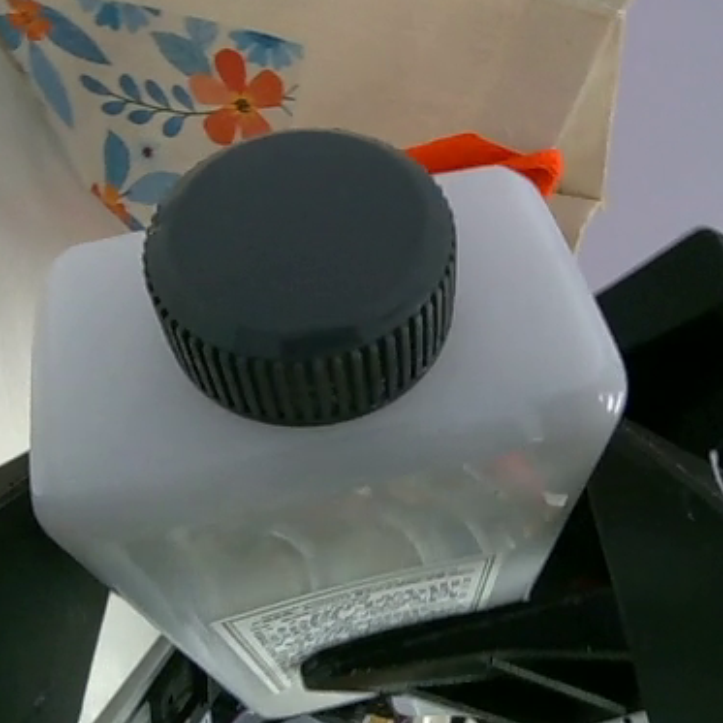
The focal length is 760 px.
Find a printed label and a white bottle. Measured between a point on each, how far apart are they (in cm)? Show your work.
Printed label: at (274, 638), depth: about 14.2 cm
White bottle: at (345, 450), depth: about 9.1 cm
Gap in the image plane: about 4.6 cm
Depth gap = 14.2 - 9.1 = 5.1 cm
Total distance = sqrt(gap in the image plane^2 + depth gap^2) = sqrt(4.6^2 + 5.1^2) = 6.9 cm
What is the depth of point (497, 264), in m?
0.103
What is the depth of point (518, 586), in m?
0.148
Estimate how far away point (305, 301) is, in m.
0.081
